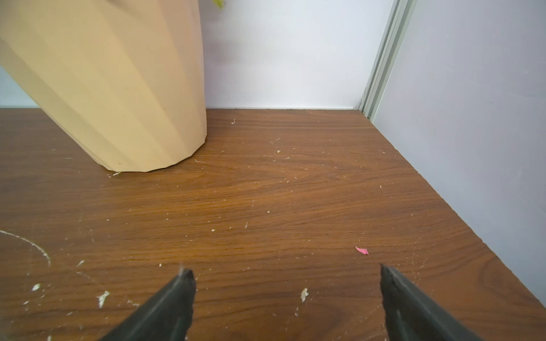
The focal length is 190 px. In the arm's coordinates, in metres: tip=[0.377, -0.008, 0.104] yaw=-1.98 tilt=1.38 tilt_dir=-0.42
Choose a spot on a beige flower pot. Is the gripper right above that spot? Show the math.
Beige flower pot: pixel (105, 60)
Spot straight below the gripper: (279, 337)
Error right in the image ≈ -0.158 m
Error up in the image ≈ 0.144 m
Image right, in the arm's axes = (cos(yaw), sin(yaw)) = (cos(-1.98), sin(-1.98)) = (-0.398, -0.917)
Image up, in the arm's axes = (-sin(yaw), cos(yaw)) = (0.917, -0.398)
Move = error right × image right + error up × image up = -0.158 × (-0.398, -0.917) + 0.144 × (0.917, -0.398) = (0.195, 0.088) m
New position = tip + move = (0.377, -0.008) + (0.195, 0.088) = (0.572, 0.080) m
Distance to move = √(0.195² + 0.088²) = 0.214 m
Lined up (within 0.02 m)? 0.214 ≥ 0.02, so no
